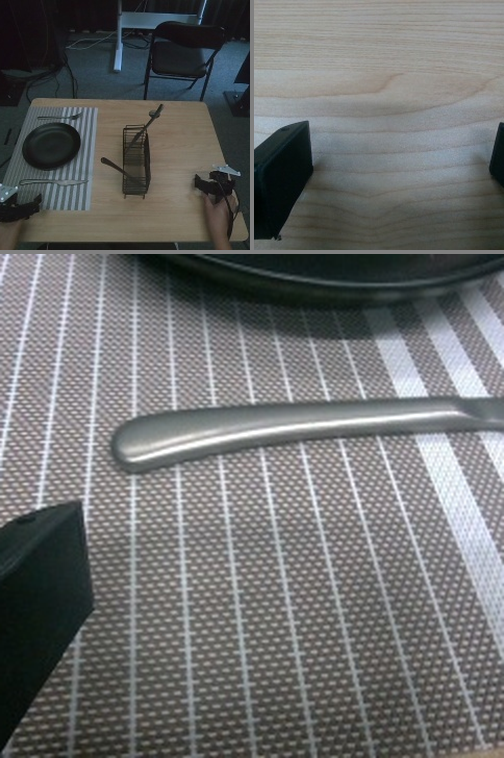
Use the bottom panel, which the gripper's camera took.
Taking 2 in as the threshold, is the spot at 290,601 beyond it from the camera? Yes.
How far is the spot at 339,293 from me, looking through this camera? 5.6 in.
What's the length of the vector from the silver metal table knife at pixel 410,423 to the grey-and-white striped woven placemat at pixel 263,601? 3.1 in.
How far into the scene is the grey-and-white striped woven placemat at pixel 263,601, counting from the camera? 4.5 in.
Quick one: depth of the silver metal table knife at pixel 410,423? 5.9 in.
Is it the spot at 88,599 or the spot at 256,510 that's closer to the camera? The spot at 88,599.
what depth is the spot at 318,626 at 4.4 in.
